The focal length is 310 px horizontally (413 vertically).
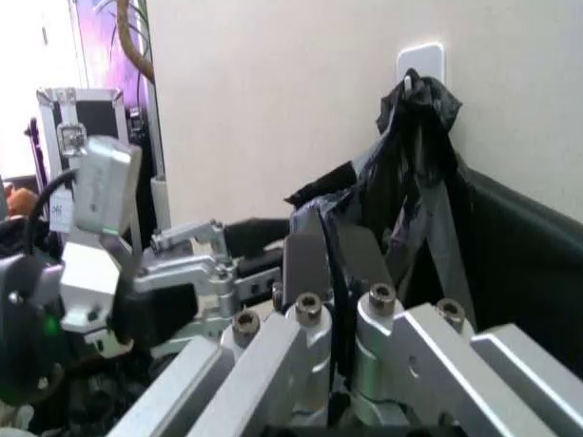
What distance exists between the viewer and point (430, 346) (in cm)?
6.7

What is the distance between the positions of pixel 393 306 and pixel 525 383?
0.031 metres

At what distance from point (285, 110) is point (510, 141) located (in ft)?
0.951

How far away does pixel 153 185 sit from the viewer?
1.140 meters

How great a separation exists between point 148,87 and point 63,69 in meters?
1.096

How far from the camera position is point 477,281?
0.293 metres

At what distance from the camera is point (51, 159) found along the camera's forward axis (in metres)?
0.937

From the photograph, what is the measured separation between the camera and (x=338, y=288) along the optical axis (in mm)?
100

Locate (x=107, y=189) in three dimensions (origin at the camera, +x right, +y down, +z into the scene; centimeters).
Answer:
(-10.7, -1.3, 17.8)

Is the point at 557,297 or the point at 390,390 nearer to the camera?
the point at 390,390

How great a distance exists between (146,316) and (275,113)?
1.174ft

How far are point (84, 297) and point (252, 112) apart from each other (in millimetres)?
387

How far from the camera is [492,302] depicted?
0.943 feet

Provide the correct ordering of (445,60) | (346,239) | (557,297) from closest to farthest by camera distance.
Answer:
(346,239), (557,297), (445,60)

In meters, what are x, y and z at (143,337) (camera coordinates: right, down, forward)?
(-0.088, 0.053, 0.181)

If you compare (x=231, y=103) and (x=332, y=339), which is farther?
(x=231, y=103)

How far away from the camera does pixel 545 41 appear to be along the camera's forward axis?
26.8cm

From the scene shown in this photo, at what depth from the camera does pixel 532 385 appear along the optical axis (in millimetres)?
63

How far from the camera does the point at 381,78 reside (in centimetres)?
36.8

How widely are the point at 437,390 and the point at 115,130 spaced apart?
46.98 inches

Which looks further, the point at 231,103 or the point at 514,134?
the point at 231,103

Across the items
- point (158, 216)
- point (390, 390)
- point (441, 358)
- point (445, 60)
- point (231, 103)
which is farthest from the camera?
point (158, 216)

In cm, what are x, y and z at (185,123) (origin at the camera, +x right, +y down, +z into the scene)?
(-22.5, -15.0, 65.3)
